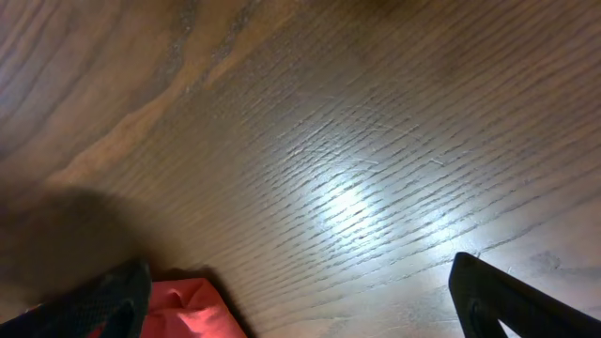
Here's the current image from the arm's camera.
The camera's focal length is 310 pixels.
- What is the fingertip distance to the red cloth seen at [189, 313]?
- 16.2 centimeters
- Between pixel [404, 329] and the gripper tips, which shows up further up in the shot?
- the gripper tips
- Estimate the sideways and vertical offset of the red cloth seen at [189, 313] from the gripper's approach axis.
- 7.9 centimeters left and 11.5 centimeters down
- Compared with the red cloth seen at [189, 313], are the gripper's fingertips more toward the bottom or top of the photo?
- top
